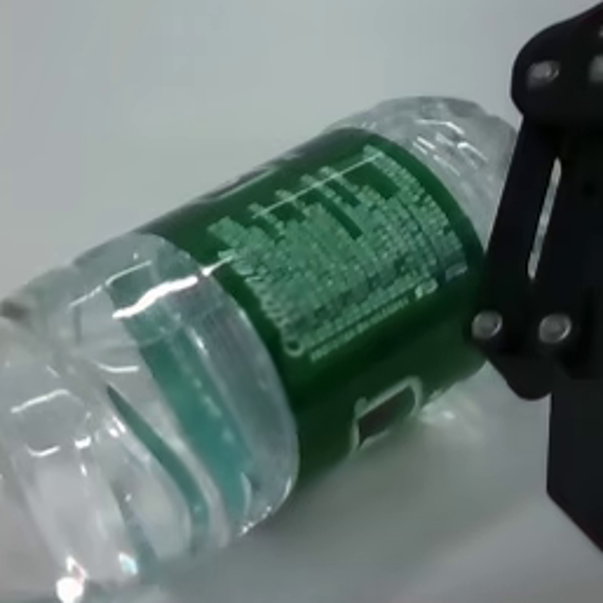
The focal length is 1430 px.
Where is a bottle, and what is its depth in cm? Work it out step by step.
Pixel: (144, 402)
Edges: (59, 269), (205, 555)
Apparent span = √((205 − 59)² + (555 − 269)²) = 321 px
True span ≈ 5.7 cm
Distance from the camera = focal length × true span / apparent span = 1430 × 5.7 / 321 = 25.4 cm
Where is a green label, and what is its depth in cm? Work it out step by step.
Pixel: (341, 245)
Edges: (269, 166), (422, 405)
Apparent span = √((422 − 269)² + (405 − 166)²) = 284 px
True span ≈ 5.5 cm
Distance from the camera = focal length × true span / apparent span = 1430 × 5.5 / 284 = 27.7 cm
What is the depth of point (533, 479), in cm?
29.1
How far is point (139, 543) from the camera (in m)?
0.24
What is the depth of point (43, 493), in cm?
23.6
